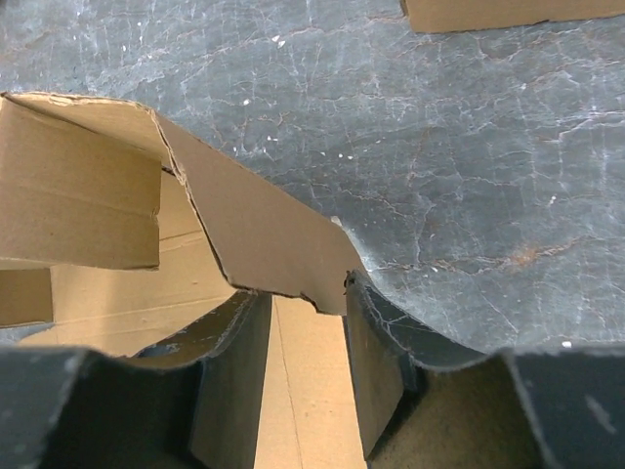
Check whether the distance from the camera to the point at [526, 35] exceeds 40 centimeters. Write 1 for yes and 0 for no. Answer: 0
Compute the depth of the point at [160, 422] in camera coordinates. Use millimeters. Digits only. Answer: 49
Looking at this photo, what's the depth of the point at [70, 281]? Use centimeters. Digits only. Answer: 37.1
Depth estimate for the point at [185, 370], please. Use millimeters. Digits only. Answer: 49
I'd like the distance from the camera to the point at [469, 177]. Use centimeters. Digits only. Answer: 24.1
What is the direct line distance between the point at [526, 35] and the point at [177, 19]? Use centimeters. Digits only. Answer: 28.0
